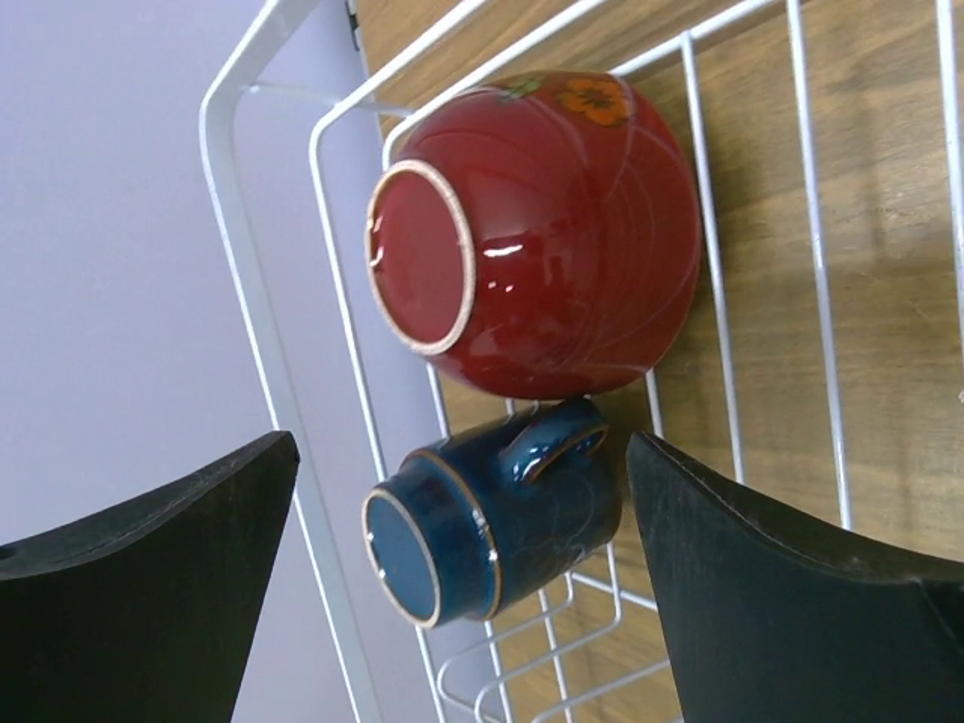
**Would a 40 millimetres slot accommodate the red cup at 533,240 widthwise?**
no

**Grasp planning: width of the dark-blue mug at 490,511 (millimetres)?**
59 millimetres

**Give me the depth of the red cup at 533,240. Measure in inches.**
6.3 inches

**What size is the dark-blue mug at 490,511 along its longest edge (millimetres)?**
95 millimetres

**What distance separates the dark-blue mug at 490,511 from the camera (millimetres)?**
190 millimetres

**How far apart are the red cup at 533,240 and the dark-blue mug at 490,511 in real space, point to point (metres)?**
0.087 metres

